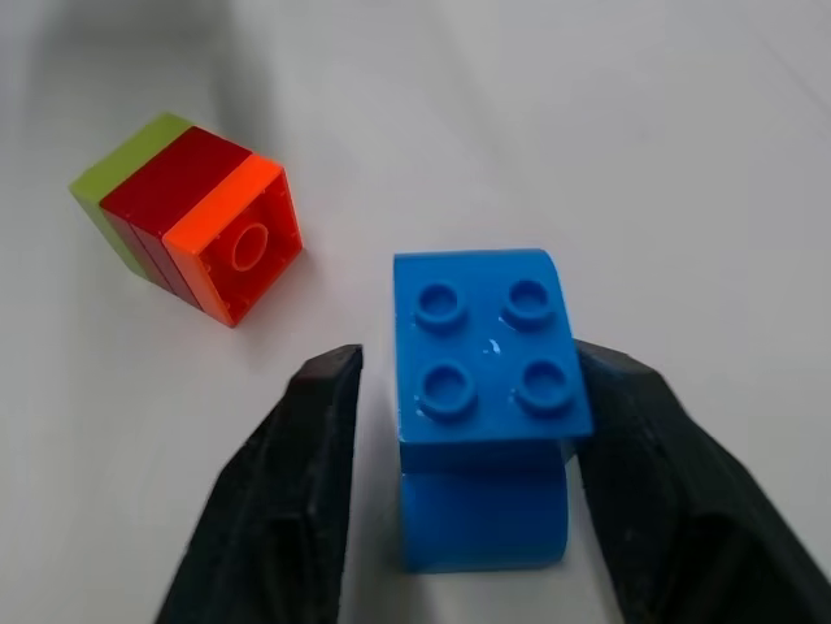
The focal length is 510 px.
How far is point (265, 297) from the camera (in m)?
0.14
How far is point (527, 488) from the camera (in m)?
0.09
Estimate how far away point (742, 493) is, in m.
0.06
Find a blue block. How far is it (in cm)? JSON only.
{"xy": [491, 393], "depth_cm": 8.2}
